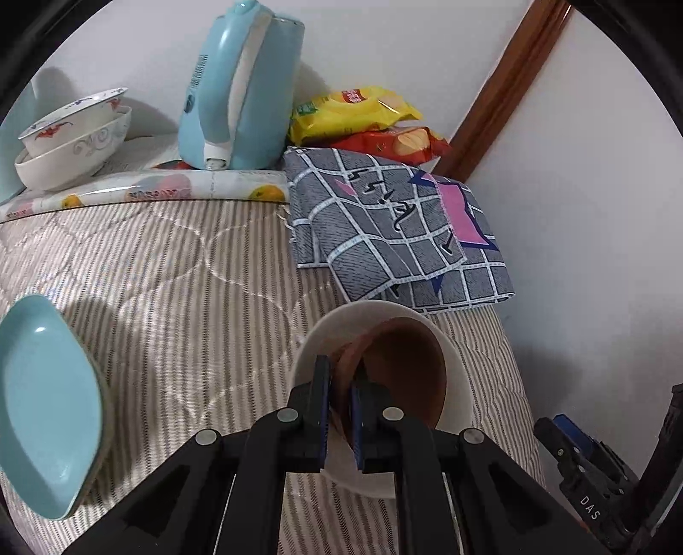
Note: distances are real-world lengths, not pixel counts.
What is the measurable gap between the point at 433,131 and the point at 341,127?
0.126 metres

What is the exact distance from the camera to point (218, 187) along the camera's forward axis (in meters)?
0.232

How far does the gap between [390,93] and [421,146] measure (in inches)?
4.74

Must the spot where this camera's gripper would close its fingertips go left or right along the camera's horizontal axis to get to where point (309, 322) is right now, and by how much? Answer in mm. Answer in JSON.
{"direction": "left", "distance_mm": 23}

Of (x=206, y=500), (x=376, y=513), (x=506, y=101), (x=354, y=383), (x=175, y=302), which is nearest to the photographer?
(x=206, y=500)

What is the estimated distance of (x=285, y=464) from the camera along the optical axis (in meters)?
0.063

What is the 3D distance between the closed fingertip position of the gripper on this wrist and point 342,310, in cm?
3.7

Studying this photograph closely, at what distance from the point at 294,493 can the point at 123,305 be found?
0.629ft

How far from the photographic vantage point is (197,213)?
23.3 centimetres

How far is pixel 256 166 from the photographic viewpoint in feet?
0.896

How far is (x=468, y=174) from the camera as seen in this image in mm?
467

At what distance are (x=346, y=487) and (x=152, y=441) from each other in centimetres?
12.8

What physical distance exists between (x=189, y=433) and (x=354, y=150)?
1.166 ft

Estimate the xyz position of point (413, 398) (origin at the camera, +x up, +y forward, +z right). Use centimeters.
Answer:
(-5.4, 12.9, 4.0)

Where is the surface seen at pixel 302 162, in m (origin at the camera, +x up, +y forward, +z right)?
(0.126, 0.224, -0.033)

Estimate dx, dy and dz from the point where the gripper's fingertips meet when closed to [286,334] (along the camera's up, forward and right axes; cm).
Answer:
(0.5, 7.0, -3.9)

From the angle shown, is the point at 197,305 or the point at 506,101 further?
the point at 506,101

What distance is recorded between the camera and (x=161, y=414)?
13.4 centimetres

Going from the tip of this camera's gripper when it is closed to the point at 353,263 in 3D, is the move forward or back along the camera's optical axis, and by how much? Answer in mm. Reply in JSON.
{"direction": "forward", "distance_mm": 61}

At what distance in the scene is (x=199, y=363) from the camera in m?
0.163

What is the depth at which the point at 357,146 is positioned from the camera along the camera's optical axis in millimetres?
308

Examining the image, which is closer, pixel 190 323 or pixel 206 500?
pixel 206 500

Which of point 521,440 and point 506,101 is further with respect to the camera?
point 506,101

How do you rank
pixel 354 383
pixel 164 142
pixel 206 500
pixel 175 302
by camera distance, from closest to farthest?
1. pixel 206 500
2. pixel 354 383
3. pixel 175 302
4. pixel 164 142

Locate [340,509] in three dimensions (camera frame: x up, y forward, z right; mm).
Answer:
(-147, 138, 2)

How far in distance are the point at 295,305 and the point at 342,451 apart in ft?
0.418

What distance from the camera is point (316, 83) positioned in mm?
315
